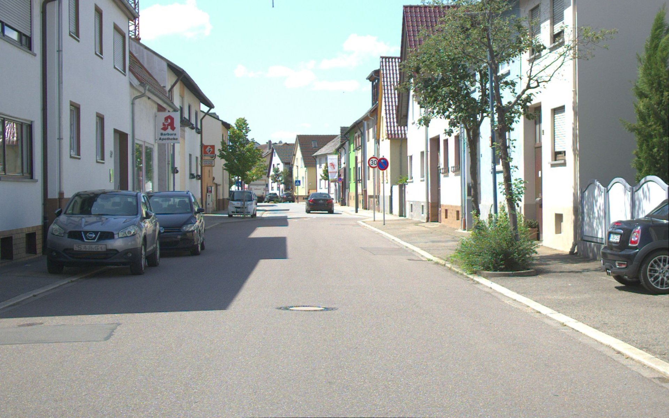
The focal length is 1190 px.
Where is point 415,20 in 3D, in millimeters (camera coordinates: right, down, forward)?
(3985, -8784, 57354)

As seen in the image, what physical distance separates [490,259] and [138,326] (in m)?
9.23

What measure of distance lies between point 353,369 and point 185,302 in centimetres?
647

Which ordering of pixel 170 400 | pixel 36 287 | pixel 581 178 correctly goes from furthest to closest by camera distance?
pixel 581 178 → pixel 36 287 → pixel 170 400

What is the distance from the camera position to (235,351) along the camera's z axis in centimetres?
1119

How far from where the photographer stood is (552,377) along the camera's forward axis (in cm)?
975

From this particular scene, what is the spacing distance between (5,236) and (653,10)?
14194mm

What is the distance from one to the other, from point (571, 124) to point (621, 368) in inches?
701

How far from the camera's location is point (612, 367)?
34.3 ft

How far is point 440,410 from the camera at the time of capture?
8.19 m

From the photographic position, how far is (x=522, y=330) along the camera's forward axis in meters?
12.9

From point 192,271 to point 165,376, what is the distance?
42.1 feet

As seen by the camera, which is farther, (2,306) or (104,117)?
(104,117)

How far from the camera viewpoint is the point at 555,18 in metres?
28.8

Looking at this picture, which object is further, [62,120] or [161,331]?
[62,120]

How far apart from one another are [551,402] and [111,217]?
15.0 meters

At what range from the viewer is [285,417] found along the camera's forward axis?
25.8ft

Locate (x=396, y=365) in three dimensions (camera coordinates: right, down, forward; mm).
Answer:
(553, 1376, 10259)

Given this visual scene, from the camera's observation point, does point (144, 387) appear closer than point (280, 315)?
Yes

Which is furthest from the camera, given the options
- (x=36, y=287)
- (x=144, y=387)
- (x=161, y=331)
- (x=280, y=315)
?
(x=36, y=287)

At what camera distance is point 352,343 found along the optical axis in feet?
38.3

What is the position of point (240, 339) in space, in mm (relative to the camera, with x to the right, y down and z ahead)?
(-924, 1339, 11979)

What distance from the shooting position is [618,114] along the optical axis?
25515 millimetres
